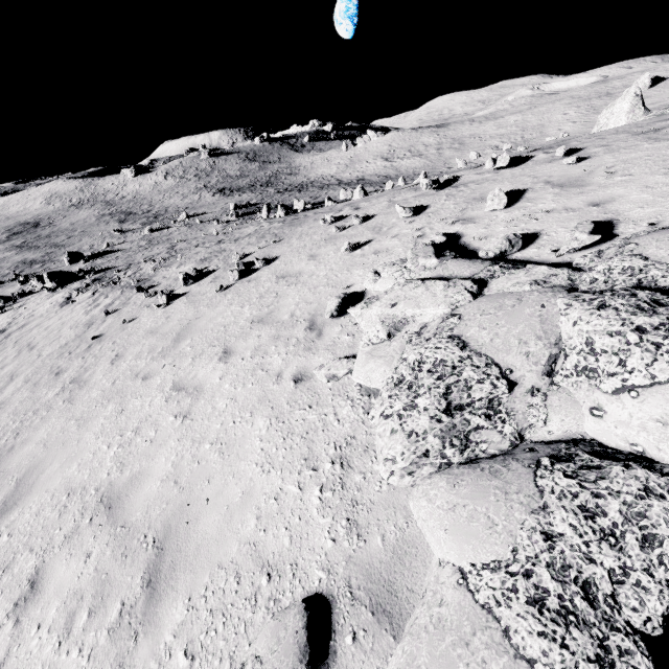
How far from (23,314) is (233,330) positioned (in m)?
17.8

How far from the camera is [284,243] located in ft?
40.5

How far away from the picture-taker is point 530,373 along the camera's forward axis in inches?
135

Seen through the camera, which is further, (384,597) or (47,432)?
(47,432)

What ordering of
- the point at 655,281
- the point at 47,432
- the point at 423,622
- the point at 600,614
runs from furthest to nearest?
the point at 47,432, the point at 655,281, the point at 423,622, the point at 600,614

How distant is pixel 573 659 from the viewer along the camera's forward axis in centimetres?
192

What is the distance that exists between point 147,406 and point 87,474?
1.39 m

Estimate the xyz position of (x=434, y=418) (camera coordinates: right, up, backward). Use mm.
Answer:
(991, -836, -3322)

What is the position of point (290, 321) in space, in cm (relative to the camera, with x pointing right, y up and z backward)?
(-92, 27, -694)

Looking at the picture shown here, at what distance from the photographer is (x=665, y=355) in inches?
111

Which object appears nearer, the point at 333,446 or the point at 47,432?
the point at 333,446

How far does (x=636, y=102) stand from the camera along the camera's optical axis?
1936 cm

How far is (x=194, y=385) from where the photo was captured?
6.36 metres

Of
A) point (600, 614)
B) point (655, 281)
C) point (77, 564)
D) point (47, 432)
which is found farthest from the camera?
point (47, 432)

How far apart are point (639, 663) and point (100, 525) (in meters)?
5.61

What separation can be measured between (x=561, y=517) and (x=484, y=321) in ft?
7.19

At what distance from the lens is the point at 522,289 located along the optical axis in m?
4.24

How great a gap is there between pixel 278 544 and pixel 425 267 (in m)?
4.56

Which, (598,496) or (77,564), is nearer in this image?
(598,496)

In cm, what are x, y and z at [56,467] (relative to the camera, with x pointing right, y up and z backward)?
(-496, -238, -598)

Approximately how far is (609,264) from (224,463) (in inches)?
217

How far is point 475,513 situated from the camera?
266cm

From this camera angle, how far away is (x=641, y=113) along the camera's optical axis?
1942cm
